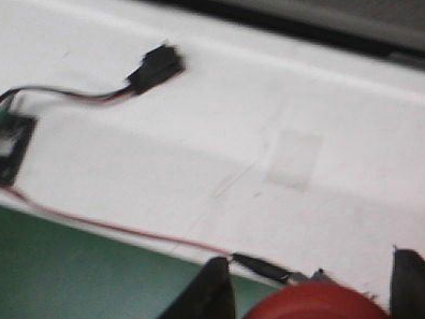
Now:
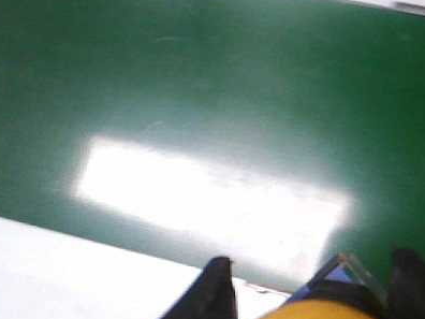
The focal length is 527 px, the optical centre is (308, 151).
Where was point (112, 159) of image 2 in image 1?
out of view
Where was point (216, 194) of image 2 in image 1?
out of view
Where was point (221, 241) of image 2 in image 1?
out of view
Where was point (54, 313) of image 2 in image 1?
out of view
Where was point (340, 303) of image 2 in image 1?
on the gripper
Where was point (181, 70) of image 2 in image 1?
out of view
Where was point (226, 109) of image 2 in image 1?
out of view
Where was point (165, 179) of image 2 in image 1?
out of view
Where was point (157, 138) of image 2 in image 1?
out of view
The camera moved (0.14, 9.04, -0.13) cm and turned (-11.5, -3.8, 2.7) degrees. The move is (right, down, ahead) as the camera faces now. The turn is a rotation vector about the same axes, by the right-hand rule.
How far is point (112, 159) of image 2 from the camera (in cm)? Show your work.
In image 1: out of view, so can't triangulate
Depth by eye ≈ 27.5 cm
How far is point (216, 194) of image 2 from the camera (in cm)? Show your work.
In image 1: out of view, so can't triangulate
Depth by eye ≈ 26.6 cm
